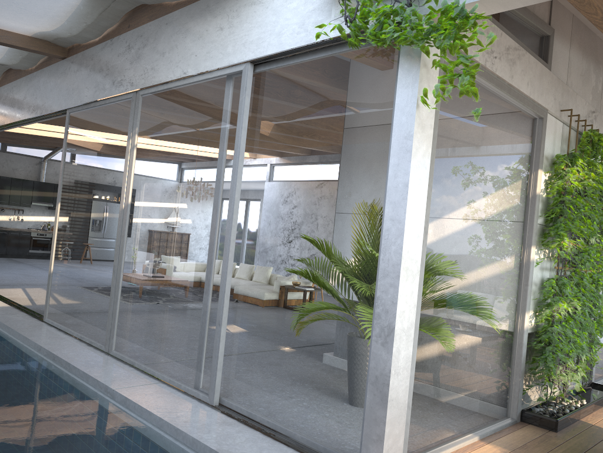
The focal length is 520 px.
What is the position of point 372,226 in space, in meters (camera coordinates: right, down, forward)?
(0.44, 0.00, 3.27)

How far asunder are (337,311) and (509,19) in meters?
2.56

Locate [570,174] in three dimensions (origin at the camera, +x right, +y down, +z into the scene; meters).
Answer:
(2.27, -0.44, 4.40)

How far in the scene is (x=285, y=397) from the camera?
12.0ft

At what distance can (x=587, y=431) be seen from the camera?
4.33 m

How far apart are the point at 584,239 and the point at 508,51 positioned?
2167 millimetres

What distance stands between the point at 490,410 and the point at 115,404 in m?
2.93

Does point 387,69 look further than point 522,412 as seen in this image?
No

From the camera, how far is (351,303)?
10.9ft

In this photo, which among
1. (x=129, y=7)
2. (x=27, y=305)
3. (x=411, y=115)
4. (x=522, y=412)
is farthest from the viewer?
(x=27, y=305)

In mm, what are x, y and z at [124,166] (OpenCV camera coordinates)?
(-1854, -626, 5473)

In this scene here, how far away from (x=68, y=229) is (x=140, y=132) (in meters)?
1.88

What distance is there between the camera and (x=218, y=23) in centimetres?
449

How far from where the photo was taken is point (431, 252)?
3.32 metres

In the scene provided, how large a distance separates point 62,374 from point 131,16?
3.77 meters

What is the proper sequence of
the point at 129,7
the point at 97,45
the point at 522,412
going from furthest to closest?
the point at 97,45, the point at 129,7, the point at 522,412

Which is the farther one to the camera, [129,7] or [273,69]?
[129,7]

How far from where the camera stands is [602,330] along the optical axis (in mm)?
5392

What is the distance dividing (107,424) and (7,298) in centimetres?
552

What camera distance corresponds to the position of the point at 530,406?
4558mm

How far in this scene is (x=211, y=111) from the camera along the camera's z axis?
14.7 feet

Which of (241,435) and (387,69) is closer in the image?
(387,69)

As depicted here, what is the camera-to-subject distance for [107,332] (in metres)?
5.41
